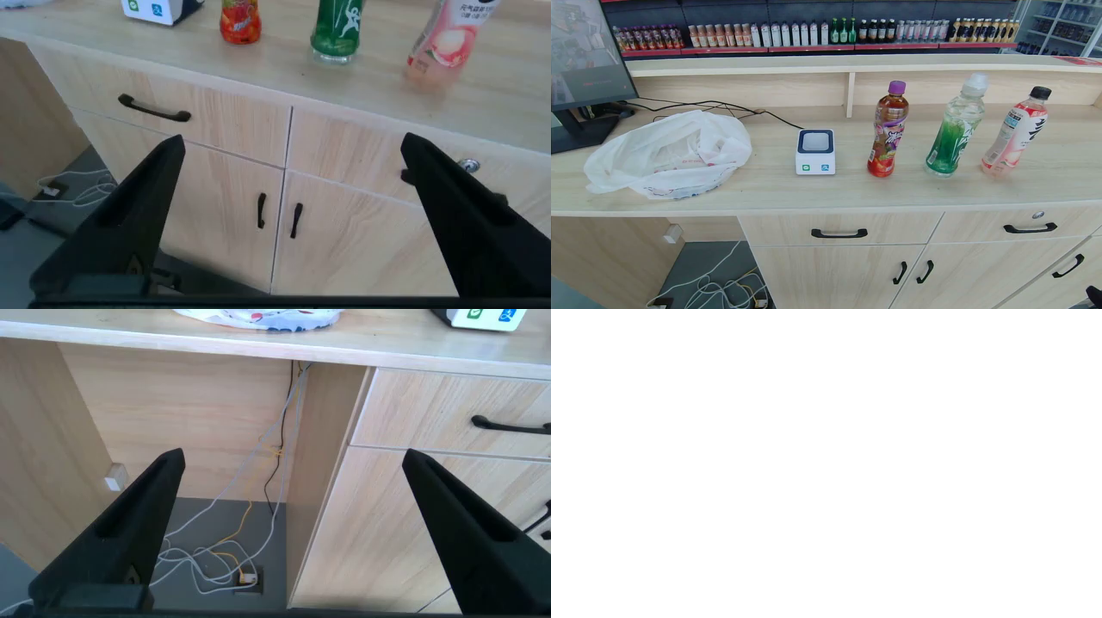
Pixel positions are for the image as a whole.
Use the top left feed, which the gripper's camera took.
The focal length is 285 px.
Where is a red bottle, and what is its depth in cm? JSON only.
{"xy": [239, 20], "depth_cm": 40.6}
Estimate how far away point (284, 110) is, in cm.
37.8
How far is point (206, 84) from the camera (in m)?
0.386
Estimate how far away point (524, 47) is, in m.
0.462
